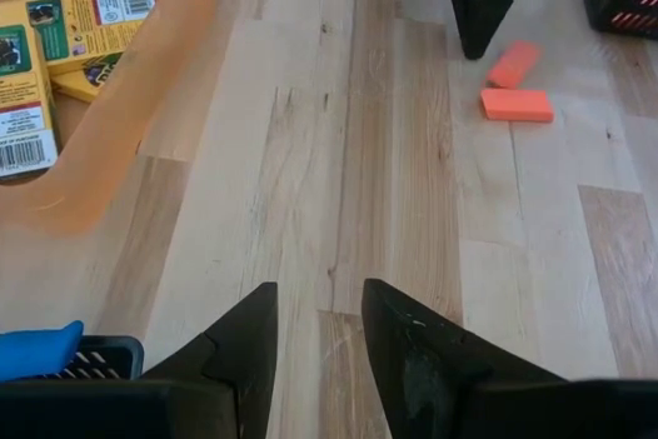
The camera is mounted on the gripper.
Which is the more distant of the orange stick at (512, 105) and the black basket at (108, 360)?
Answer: The orange stick.
